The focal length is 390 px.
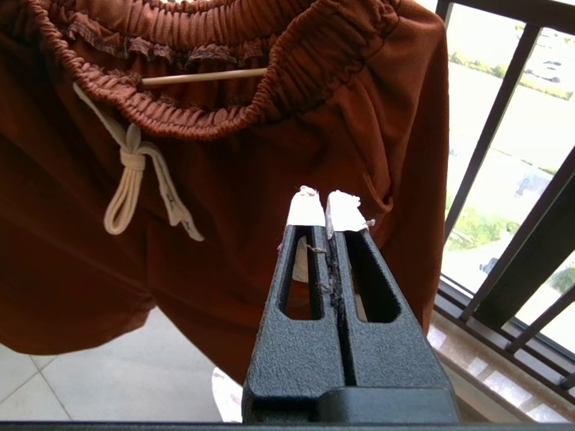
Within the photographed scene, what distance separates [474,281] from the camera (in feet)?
3.239

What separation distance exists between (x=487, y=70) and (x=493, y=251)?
440mm

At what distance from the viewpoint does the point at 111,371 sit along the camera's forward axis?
1191 millimetres

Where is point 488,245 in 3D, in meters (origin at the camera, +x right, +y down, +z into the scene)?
(0.463, 0.070, 0.886)

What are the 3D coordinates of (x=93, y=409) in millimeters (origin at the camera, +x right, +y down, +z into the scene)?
(-563, 563, 1116)

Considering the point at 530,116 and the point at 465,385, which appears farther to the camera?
the point at 465,385

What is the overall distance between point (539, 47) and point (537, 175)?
24.4 cm

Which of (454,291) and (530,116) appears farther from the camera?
(454,291)

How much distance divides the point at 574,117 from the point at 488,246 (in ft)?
1.208

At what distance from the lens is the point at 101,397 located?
1.137 meters

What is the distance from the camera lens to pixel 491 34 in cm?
58.3

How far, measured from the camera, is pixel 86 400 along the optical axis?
1.132 metres

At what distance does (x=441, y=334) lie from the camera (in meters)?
1.009

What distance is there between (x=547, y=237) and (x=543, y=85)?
0.287 metres

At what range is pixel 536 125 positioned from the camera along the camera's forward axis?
634 millimetres

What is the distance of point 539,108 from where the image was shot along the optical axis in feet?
2.002

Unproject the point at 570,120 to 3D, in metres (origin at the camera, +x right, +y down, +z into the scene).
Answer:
(0.445, -0.149, 0.600)

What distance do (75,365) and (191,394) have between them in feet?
1.243

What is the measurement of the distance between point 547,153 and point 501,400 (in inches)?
24.50

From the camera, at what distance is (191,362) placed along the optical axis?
122.1 centimetres
